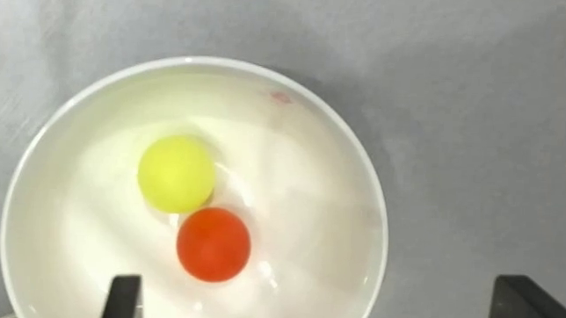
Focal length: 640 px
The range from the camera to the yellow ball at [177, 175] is 312 millimeters.
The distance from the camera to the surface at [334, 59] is 354 millimeters.
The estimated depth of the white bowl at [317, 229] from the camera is 338 millimeters.
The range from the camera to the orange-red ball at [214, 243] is 324 millimeters.
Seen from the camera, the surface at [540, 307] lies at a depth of 145 millimeters.
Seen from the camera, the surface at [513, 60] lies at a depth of 368 millimeters.
